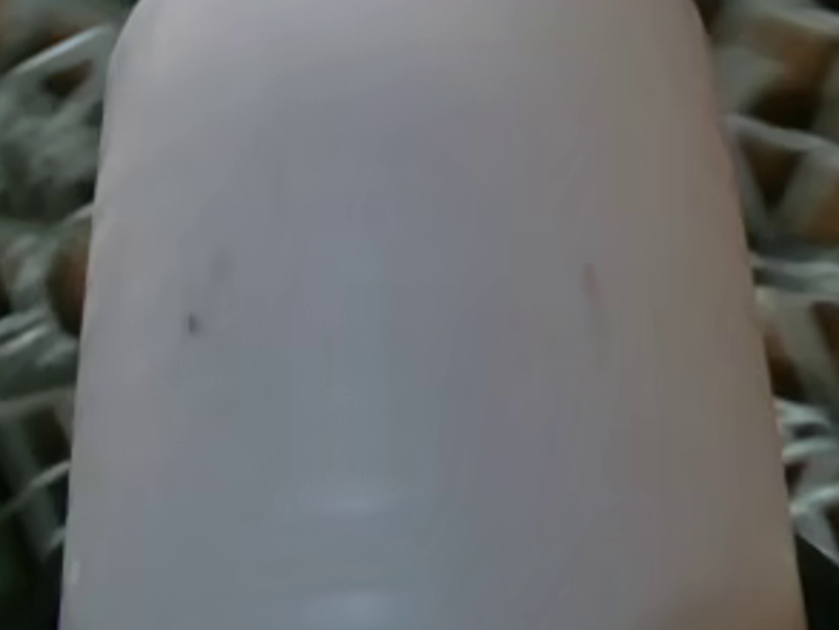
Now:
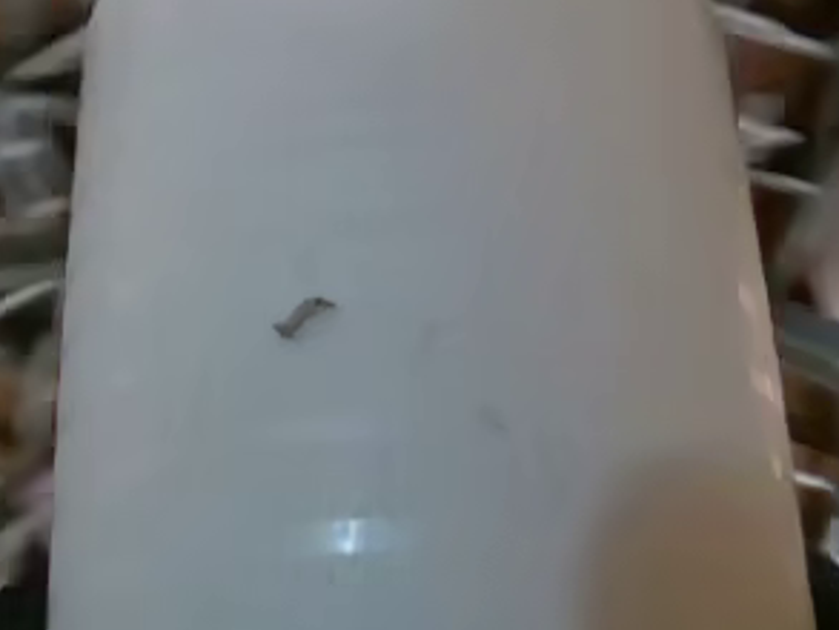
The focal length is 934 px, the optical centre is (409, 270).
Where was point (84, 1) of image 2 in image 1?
out of view
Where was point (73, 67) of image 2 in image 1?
out of view
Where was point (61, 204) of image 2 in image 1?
hidden
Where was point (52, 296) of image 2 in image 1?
hidden
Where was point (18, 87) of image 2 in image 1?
out of view
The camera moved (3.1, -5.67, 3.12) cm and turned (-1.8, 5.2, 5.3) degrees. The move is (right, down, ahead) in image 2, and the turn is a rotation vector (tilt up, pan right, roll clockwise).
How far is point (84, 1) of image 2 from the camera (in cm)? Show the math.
In image 1: out of view, so can't triangulate
Estimated depth ≈ 26.7 cm
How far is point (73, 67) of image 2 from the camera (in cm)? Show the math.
In image 1: out of view, so can't triangulate
Estimated depth ≈ 26.8 cm
